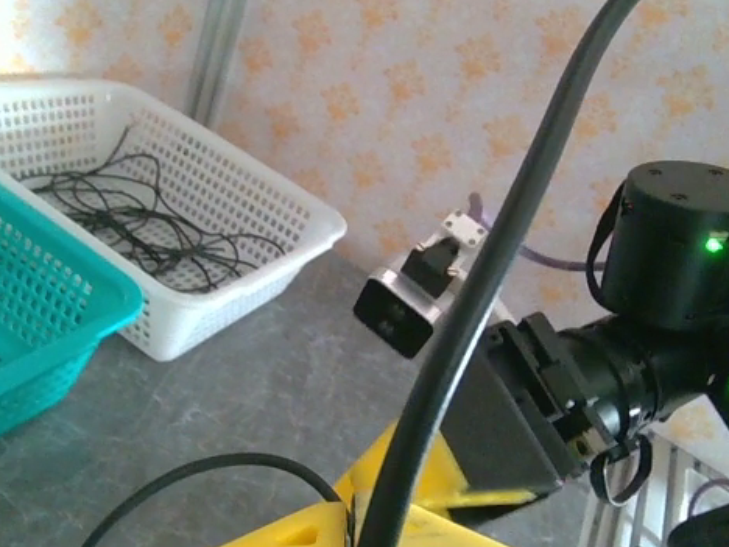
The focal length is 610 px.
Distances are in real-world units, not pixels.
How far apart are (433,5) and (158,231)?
40.5cm

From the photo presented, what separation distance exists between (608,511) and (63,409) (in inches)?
19.91

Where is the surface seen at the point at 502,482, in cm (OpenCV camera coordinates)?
(4.6, 7.0, 20.2)

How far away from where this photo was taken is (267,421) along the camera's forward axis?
0.517 meters

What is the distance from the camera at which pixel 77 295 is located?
1.458 ft

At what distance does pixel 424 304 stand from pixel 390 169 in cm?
53.4

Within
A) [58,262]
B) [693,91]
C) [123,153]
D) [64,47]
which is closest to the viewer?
[58,262]

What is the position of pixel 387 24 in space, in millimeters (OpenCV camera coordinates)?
(27, -298, 745)

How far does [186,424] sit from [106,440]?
6.2 centimetres

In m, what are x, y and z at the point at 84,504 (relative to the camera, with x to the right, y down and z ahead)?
(-0.186, 0.153, 0.395)

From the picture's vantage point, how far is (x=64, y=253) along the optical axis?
44.2 centimetres

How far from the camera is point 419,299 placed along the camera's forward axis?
0.289m

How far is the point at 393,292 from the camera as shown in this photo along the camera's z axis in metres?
0.290

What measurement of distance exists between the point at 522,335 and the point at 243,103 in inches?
28.47

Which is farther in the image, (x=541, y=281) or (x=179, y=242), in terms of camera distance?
(x=541, y=281)

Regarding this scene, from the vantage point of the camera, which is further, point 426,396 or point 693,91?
point 693,91

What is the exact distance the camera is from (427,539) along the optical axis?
0.241ft

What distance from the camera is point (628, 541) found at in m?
0.569

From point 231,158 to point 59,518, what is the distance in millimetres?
417

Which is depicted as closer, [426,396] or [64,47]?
[426,396]

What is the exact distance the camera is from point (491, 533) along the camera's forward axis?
51.0 centimetres

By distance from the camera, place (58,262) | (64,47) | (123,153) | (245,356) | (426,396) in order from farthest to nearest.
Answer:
(123,153) > (64,47) > (245,356) > (58,262) > (426,396)

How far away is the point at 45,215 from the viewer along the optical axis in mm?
458
